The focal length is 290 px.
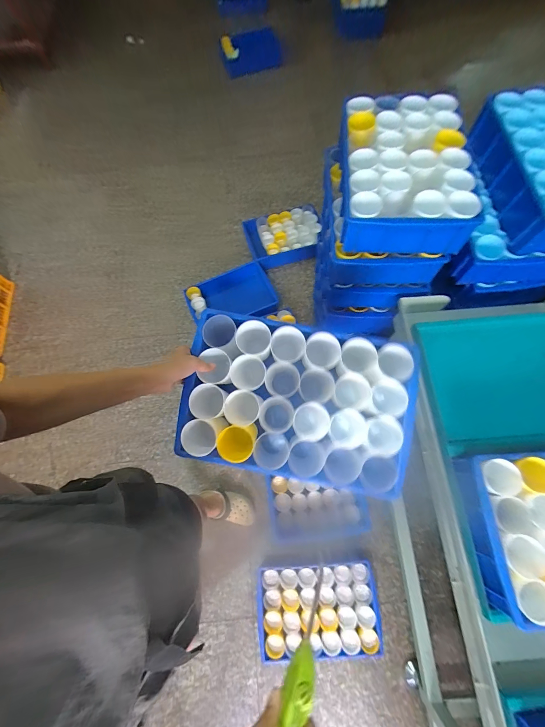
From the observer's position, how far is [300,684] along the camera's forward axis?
0.989 feet

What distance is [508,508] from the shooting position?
0.536 m

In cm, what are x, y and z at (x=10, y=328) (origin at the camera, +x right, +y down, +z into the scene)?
(-127.4, -17.3, 143.0)

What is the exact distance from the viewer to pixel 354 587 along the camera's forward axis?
1.009 m

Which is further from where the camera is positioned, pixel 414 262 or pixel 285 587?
pixel 285 587

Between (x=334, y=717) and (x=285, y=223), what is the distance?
196.6cm

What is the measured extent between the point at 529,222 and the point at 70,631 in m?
0.945

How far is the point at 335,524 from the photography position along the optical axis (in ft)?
3.526

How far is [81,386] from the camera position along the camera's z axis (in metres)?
0.400

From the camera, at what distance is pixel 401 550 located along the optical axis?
1090 mm

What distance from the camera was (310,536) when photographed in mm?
1080

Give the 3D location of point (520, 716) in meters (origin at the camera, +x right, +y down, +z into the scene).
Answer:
(0.416, 0.590, 0.490)

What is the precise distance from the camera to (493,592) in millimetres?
536

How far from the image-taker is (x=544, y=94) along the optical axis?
2.176 ft

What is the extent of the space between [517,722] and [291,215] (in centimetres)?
175.5

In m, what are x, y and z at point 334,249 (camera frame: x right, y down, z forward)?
(0.150, -0.275, 0.706)

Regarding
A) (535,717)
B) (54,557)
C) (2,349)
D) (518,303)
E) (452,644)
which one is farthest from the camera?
(2,349)

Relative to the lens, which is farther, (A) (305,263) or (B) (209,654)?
(A) (305,263)

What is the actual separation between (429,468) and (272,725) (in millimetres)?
584

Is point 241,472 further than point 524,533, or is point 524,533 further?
point 241,472

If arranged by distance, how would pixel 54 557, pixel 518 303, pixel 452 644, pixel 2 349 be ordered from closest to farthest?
1. pixel 54 557
2. pixel 518 303
3. pixel 452 644
4. pixel 2 349

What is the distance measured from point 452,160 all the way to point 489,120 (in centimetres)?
20.5

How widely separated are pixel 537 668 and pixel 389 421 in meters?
0.583
